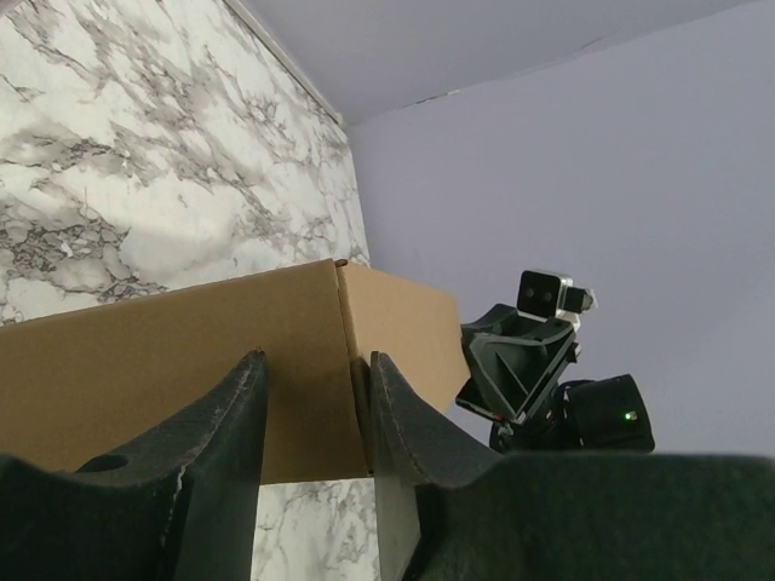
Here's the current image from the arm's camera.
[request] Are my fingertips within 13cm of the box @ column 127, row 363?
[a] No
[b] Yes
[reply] b
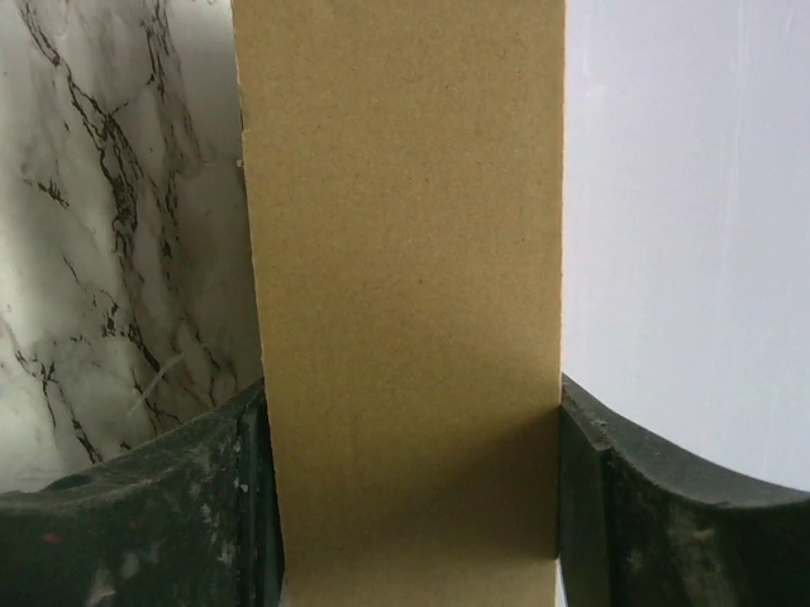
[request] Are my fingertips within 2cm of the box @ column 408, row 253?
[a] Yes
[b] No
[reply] b
